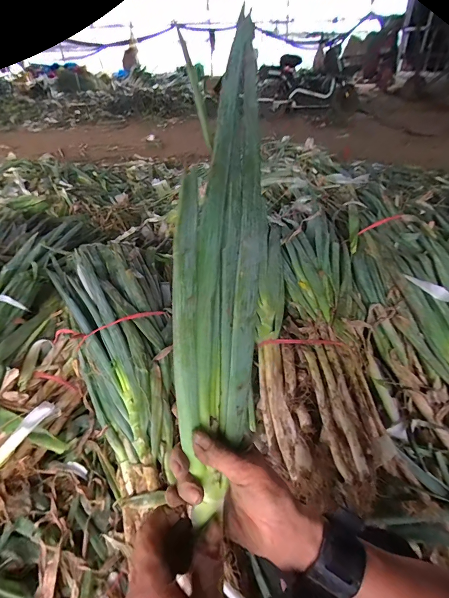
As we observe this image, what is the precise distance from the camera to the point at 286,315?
0.836 metres

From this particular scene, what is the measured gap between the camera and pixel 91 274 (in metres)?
0.925

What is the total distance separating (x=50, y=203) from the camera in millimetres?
1655

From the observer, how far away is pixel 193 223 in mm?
283

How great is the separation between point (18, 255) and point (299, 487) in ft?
3.464

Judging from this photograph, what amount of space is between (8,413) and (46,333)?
0.239 meters

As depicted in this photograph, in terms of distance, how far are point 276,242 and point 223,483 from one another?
2.558ft

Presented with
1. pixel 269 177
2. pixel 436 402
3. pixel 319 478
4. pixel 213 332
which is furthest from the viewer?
pixel 269 177

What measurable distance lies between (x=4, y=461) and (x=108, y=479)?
8.94 inches

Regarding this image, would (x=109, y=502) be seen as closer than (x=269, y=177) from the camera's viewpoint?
Yes

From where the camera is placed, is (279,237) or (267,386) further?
(279,237)

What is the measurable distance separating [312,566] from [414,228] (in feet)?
3.375

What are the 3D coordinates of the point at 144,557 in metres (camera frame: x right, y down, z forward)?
(-0.057, 0.185, 0.227)

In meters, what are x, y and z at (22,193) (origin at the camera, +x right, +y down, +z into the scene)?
(-1.068, -0.557, 1.666)

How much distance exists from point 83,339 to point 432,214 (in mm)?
1211

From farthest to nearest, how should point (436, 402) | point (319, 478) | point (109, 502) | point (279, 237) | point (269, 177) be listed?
1. point (269, 177)
2. point (279, 237)
3. point (436, 402)
4. point (109, 502)
5. point (319, 478)

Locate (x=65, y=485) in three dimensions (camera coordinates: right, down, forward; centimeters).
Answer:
(-37.6, 43.9, 74.8)

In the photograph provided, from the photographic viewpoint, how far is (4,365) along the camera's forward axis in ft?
2.657

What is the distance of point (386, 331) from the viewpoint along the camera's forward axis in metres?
0.863

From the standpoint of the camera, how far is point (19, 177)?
1.733 m

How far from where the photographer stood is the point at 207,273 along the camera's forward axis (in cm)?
29.4

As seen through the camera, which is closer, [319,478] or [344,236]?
[319,478]

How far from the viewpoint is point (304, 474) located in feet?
1.946
